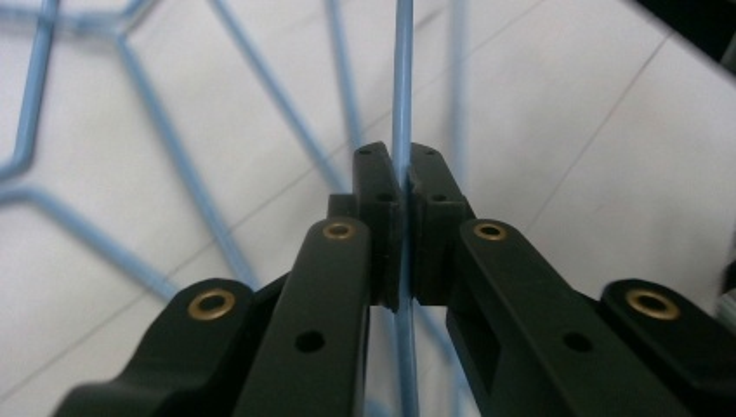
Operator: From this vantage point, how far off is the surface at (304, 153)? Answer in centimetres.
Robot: ~17.2 cm
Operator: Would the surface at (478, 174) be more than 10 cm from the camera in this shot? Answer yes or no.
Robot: Yes
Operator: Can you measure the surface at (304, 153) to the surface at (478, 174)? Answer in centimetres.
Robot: ~9.1 cm
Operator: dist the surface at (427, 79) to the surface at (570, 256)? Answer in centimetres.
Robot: ~12.4 cm
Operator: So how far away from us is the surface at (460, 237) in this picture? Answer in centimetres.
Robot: ~7.9 cm
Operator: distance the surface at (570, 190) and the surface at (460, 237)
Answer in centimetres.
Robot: ~16.7 cm
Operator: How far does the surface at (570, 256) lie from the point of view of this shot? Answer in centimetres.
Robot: ~19.3 cm
